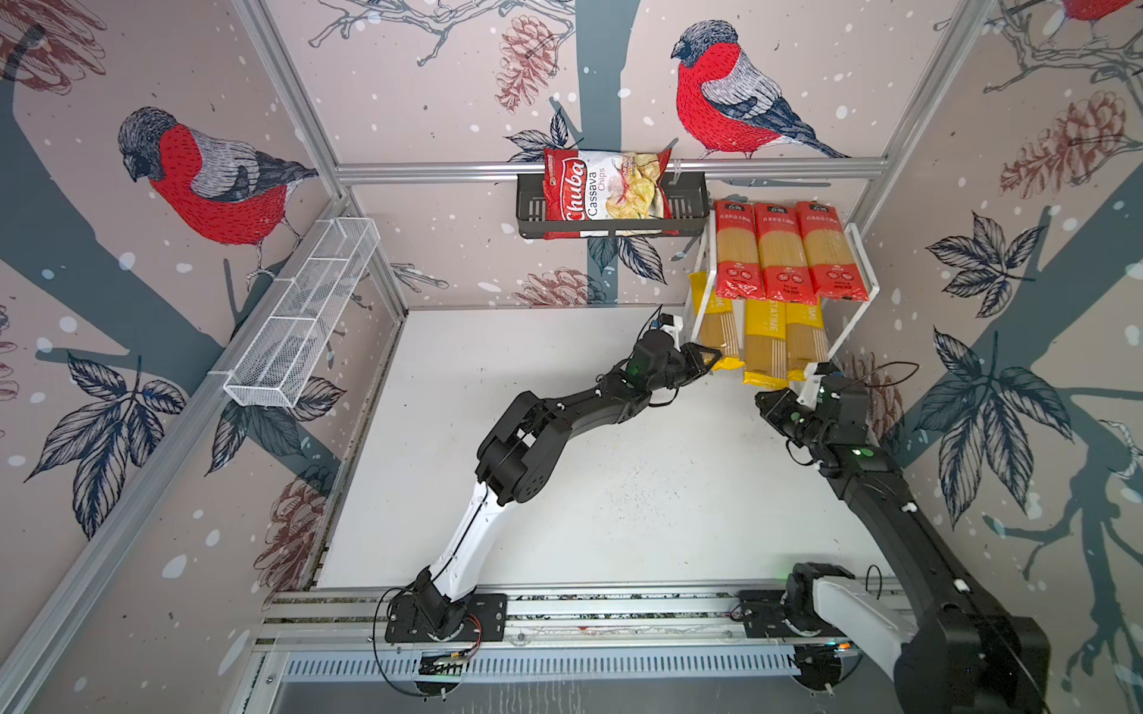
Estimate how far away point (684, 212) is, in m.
0.956
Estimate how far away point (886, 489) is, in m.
0.534
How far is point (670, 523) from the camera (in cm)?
85.0
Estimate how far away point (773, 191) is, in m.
1.017
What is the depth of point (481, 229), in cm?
108.4
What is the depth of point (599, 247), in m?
1.142
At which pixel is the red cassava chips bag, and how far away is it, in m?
(622, 185), 0.888 m
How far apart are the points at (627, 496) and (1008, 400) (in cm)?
65.7
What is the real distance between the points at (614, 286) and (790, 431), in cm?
65.2
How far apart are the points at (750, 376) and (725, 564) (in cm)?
35.7
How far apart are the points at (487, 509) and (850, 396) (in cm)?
53.2
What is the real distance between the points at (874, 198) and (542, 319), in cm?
87.1
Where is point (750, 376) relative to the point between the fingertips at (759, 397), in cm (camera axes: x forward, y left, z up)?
1.6, 1.2, 4.0
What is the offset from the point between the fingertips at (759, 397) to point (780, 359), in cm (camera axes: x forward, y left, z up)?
4.3, -5.9, 7.4
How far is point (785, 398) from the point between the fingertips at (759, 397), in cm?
11.0
